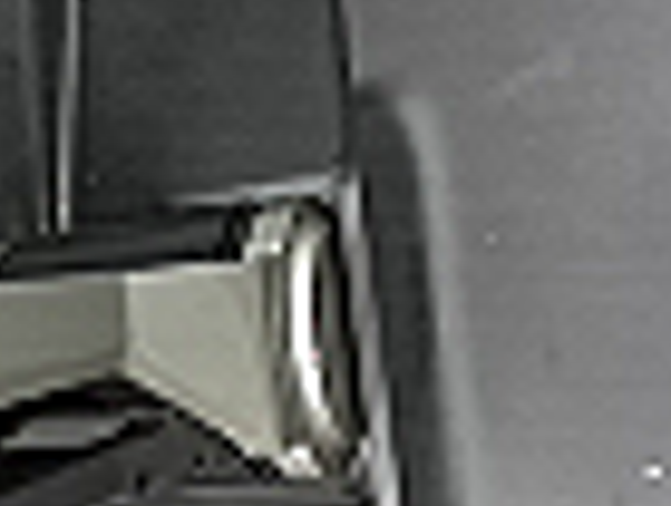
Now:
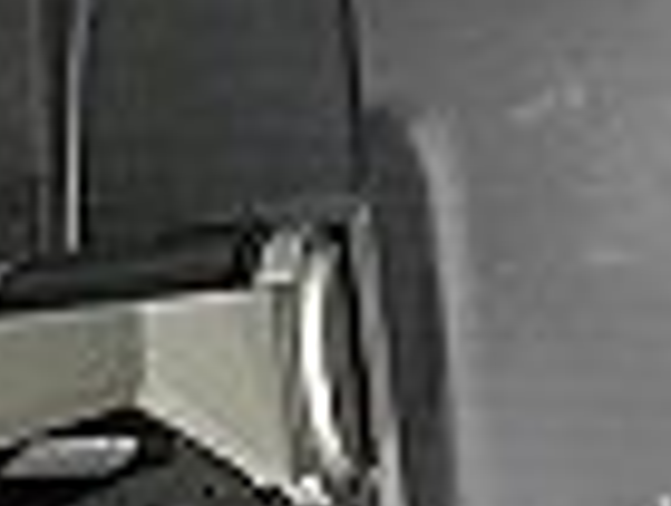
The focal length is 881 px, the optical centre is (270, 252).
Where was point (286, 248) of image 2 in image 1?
[276, 219]
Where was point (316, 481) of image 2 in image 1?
[306, 452]
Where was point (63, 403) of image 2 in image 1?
[51, 369]
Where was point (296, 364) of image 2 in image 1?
[286, 335]
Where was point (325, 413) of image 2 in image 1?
[315, 384]
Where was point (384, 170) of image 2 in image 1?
[373, 144]
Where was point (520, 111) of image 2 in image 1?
[506, 84]
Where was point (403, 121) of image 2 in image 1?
[392, 95]
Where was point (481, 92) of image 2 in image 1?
[467, 65]
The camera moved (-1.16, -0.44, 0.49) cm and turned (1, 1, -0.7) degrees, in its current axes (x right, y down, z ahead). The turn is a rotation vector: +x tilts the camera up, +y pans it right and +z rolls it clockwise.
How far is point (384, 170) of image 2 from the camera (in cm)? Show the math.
In image 1: (373, 144)
Lens distortion: small
Without the rotation = (373, 144) rotated by (-1, -1, 0.7) degrees = (358, 161)
Disparity in x = 358 - 384 = -26 px
Pixels from centre = 358 - 270 = 88 px
Depth = (focal length * move right - pixels from centre * move ahead) / disparity = (881 * (-1.16) - 88 * 0.49) / (-26) = (-1021.96 - 43.12) / (-26) = -1065.08 / (-26) = 41.0 cm
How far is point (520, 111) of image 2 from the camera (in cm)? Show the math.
In image 1: (506, 84)
Lens distortion: small
Without the rotation = (506, 84) rotated by (-1, -1, 0.7) degrees = (491, 103)
Disparity in x = 491 - 520 = -29 px
Pixels from centre = 491 - 270 = 221 px
Depth = (focal length * move right - pixels from centre * move ahead) / disparity = (881 * (-1.16) - 221 * 0.49) / (-29) = (-1021.96 - 108.29) / (-29) = -1130.25 / (-29) = 39.0 cm
